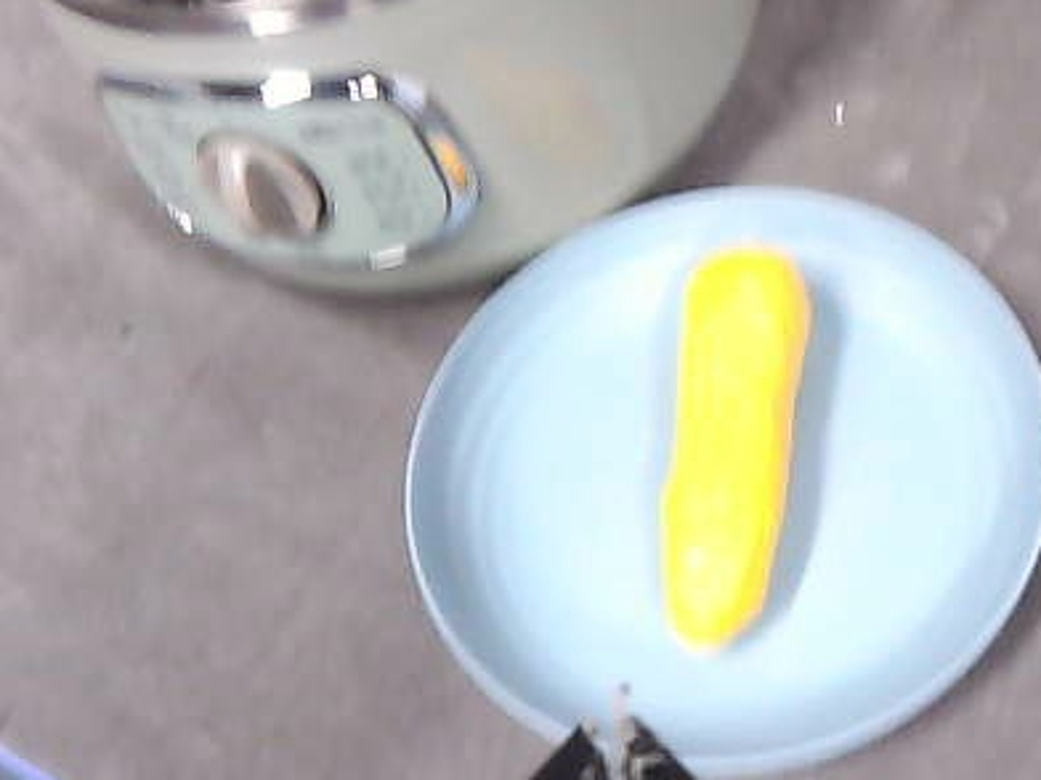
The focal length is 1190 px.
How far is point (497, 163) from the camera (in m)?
0.379
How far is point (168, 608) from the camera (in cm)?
41.4
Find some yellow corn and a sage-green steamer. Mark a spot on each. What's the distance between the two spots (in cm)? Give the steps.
Yellow corn: at (731, 444), depth ≈ 35.8 cm
Sage-green steamer: at (543, 49), depth ≈ 35.6 cm
Difference across the image ≈ 13.0 cm
Depth difference = 35.8 - 35.6 = 0.2 cm
Straight-line distance = sqrt(difference across the image^2 + depth difference^2) = sqrt(13.0^2 + 0.2^2) = 13.0 cm
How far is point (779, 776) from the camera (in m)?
0.346
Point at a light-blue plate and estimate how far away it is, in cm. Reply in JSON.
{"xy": [925, 457], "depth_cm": 37.8}
